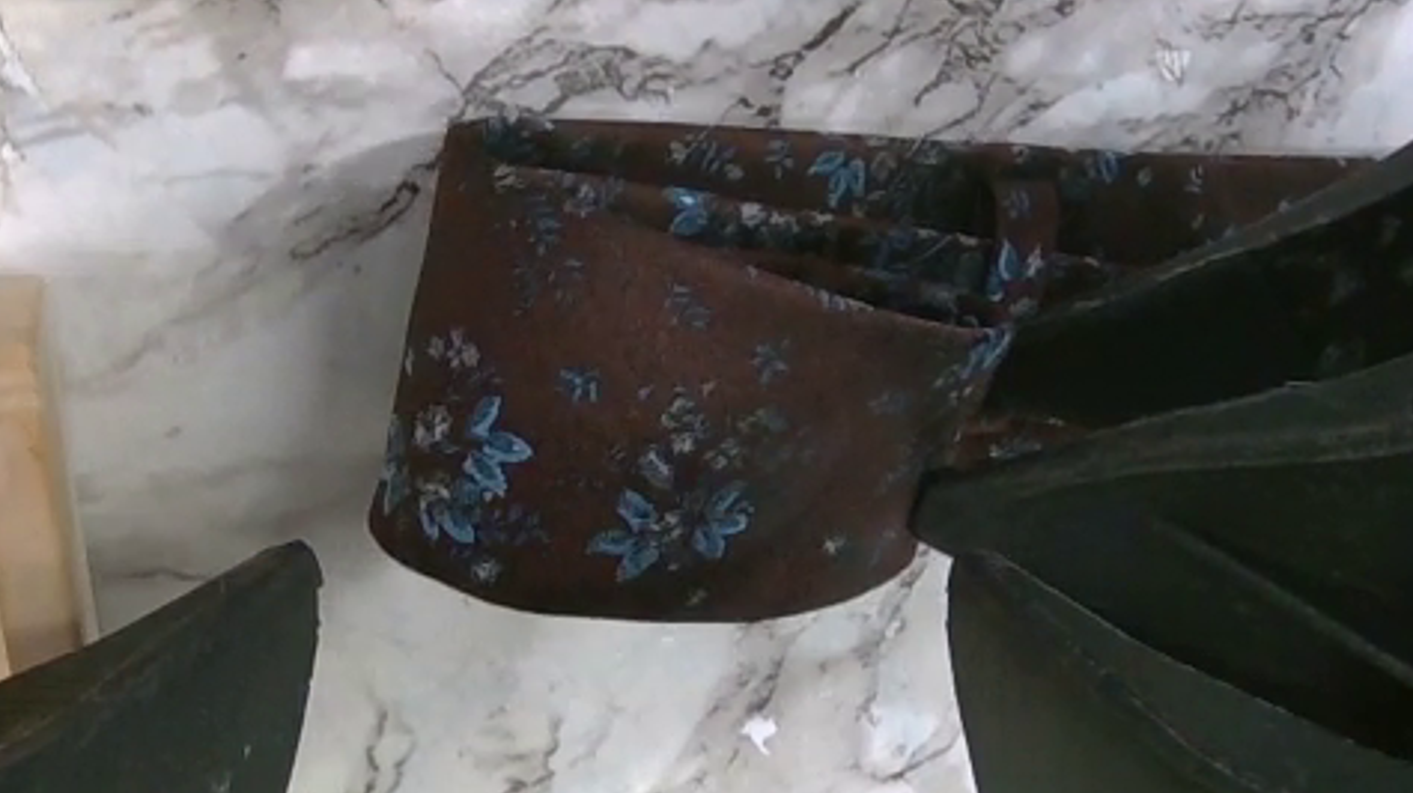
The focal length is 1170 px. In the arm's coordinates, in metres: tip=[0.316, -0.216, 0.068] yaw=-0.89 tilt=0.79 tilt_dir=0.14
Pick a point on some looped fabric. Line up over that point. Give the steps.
Looped fabric: at (696, 356)
Where the gripper would land: (611, 563)
Gap right in the picture ~ 0.010 m
Gap up in the picture ~ 0.027 m
Picture right, in the arm's axes = (cos(yaw), sin(yaw)) = (cos(-0.89), sin(-0.89)) = (0.629, -0.777)
Picture up, in the arm's axes = (-sin(yaw), cos(yaw)) = (0.777, 0.629)
Move = gap right * picture right + gap up * picture up = 0.010 * (0.629, -0.777) + 0.027 * (0.777, 0.629) = (0.027, 0.009) m
Target = tip + move = (0.316, -0.216) + (0.027, 0.009) = (0.343, -0.207) m
Length of the move = sqrt(0.027**2 + 0.009**2) = 0.028 m
Lined up already (within 0.02 m)? 0.028 >= 0.02, so no
